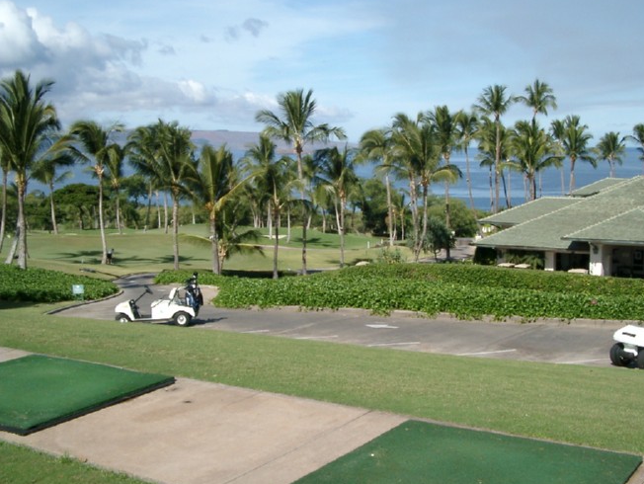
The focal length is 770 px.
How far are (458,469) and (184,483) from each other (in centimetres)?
259

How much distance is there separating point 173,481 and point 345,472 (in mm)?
1631

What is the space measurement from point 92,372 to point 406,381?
14.5 ft

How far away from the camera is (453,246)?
55.5 meters

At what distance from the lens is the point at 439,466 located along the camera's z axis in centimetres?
736

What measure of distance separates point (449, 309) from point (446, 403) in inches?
607

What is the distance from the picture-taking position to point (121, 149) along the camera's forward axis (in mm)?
48087

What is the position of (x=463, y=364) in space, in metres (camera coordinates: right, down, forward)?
(2.54, 2.20, 13.70)

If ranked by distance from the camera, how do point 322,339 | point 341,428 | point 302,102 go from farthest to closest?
point 302,102
point 322,339
point 341,428

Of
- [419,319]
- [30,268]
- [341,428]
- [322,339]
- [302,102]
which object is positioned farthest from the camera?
[302,102]

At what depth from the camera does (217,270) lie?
35.6 m

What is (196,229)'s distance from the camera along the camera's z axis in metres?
75.4

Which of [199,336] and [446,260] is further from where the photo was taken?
[446,260]

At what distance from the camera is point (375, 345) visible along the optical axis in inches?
786

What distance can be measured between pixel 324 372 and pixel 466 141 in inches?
2117

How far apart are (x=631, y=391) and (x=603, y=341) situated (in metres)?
9.62

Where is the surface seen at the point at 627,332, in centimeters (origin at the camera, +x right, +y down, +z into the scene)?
(645, 191, 1603)

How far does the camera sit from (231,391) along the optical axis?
10.4 m

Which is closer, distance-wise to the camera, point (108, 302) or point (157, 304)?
point (157, 304)

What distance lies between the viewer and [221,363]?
39.7ft

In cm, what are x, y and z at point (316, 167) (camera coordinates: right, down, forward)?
(-31, -430, 4436)

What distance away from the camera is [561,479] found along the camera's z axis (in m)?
6.96

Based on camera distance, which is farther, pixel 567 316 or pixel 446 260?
pixel 446 260
